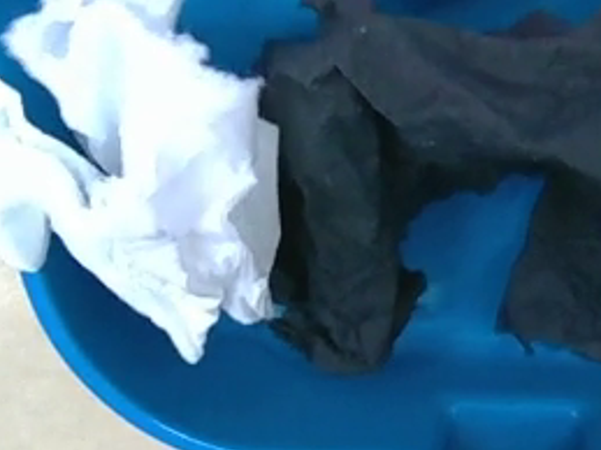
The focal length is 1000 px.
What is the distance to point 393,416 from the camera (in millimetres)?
132

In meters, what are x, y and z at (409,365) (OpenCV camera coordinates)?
(0.015, 0.020, 0.141)

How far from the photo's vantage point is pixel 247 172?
116mm

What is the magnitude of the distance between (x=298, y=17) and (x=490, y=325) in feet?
0.16

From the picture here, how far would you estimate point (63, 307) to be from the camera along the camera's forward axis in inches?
5.14

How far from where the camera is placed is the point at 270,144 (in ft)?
0.40

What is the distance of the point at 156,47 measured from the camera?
11.7 centimetres

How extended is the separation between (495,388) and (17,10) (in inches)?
2.89

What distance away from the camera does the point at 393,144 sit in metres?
0.13

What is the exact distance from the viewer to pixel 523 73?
11.3cm

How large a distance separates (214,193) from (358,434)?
3.8 centimetres

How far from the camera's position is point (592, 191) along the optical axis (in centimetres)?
11.2

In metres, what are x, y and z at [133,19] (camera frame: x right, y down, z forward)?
(-0.017, -0.022, 0.119)

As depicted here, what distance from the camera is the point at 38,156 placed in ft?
0.39

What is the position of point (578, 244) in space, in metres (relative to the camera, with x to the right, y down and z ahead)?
(0.035, 0.002, 0.122)
